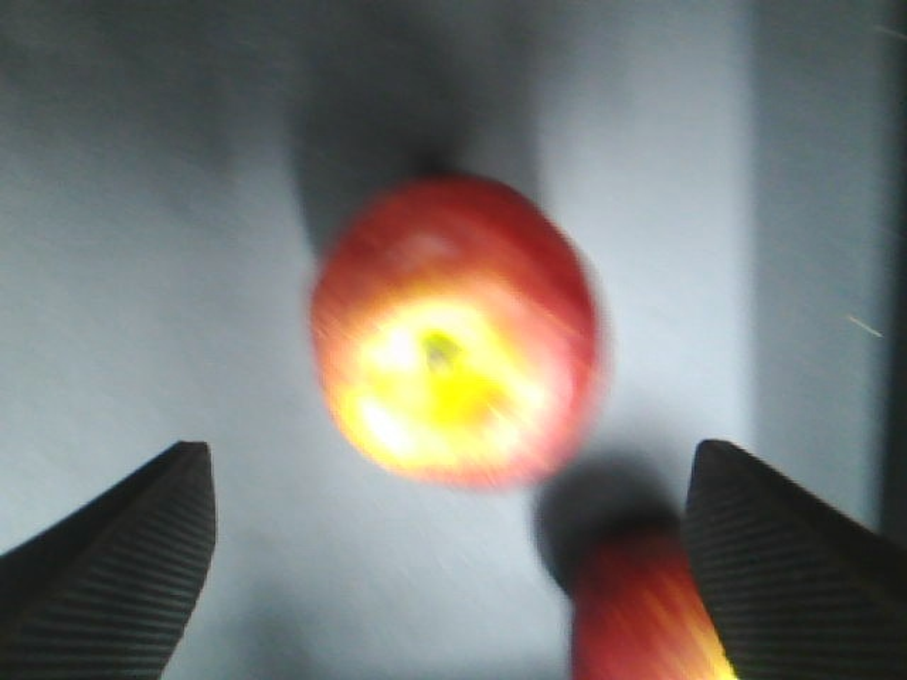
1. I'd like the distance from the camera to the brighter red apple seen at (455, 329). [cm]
14.4cm
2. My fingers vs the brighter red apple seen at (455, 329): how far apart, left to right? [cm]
0.1cm right
